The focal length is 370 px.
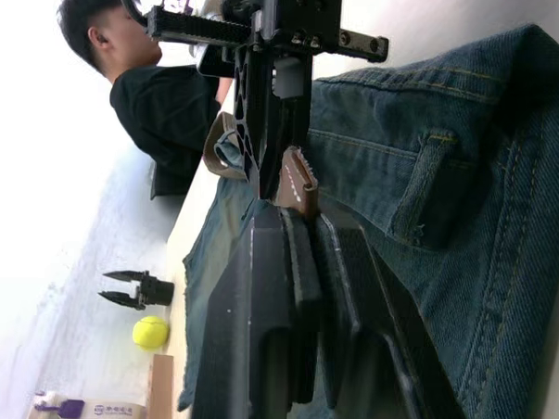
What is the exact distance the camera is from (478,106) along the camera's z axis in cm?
15.2

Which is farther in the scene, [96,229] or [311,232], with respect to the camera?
[96,229]

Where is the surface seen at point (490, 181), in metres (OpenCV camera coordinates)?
(0.092, -0.012, 0.160)

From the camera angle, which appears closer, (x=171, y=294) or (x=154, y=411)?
(x=154, y=411)

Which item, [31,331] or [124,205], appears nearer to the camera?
[31,331]

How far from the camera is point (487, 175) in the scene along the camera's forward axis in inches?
6.41

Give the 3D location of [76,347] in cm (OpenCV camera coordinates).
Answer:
(-37.5, 25.4, 65.8)

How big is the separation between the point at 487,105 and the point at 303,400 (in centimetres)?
14.0

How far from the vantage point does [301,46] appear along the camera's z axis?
0.176 meters

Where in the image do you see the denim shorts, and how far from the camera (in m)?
(460,175), 0.163 m

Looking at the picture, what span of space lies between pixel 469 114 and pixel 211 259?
17.42 inches

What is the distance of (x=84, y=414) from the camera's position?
521 millimetres

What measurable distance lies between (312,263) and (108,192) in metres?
1.045

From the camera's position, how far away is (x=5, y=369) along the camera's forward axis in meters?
0.592

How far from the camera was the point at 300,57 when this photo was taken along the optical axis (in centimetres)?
18.9

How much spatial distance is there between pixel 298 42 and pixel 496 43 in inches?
3.26

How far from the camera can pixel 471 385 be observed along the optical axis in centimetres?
14.0

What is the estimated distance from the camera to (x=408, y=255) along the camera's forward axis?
7.58 inches
